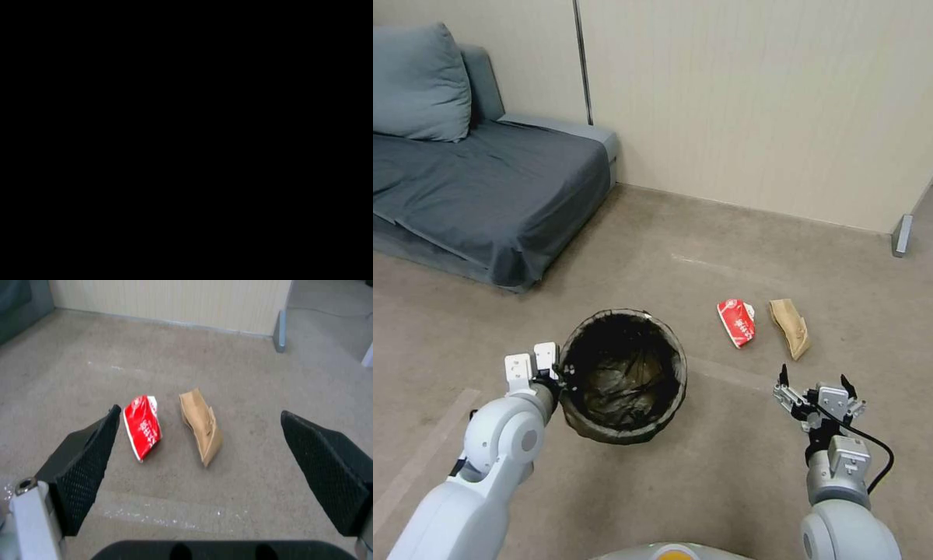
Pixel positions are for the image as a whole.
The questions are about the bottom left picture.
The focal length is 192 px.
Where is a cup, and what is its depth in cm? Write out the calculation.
Pixel: (142, 426)
Opposite edges: (138, 396), (146, 454)
Size in pixels = √((146 − 138)² + (454 − 396)²) = 59 px
Real size ≈ 15.3 cm
Distance = focal length × real size / size in pixels = 192 × 15.3 / 59 = 49.8 cm
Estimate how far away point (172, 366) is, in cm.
77.6
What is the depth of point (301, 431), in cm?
10.0
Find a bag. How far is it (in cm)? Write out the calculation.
Pixel: (200, 426)
Opposite edges: (188, 391), (215, 454)
Size in pixels = √((215 − 188)² + (454 − 391)²) = 69 px
Real size ≈ 18.6 cm
Distance = focal length × real size / size in pixels = 192 × 18.6 / 69 = 51.8 cm
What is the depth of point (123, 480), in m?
0.446
